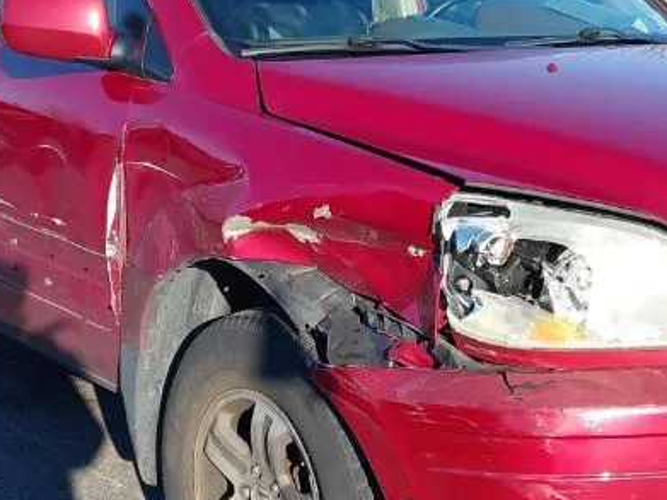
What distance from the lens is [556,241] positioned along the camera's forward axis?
8.07 feet

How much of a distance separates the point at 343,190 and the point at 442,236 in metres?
0.29

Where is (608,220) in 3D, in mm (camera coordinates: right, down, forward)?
(511, -54, 2447)

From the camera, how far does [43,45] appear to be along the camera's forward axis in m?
3.25

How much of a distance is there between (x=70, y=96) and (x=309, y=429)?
1.30 metres

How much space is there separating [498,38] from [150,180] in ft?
3.26

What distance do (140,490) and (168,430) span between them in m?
0.91

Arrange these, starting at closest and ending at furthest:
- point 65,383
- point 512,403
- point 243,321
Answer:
1. point 512,403
2. point 243,321
3. point 65,383

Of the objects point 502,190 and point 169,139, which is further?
point 169,139

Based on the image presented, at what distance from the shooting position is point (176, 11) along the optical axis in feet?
10.6

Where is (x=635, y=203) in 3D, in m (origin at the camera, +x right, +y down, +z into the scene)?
(0.56, -0.09, 2.43)

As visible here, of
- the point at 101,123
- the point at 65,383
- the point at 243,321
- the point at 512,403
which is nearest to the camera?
the point at 512,403

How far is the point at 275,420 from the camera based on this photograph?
2818mm

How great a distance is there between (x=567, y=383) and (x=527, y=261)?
0.82 feet

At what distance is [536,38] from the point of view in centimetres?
351

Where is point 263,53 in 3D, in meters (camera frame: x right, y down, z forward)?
(-0.17, -0.47, 3.15)

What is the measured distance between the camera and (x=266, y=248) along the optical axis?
2838 mm

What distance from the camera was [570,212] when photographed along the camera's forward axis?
2463 mm

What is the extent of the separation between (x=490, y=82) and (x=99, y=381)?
4.54 ft

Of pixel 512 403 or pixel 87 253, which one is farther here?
pixel 87 253

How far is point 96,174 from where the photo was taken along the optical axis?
3.39 meters

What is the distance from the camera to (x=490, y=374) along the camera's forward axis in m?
2.40

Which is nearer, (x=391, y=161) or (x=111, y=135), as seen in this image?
(x=391, y=161)
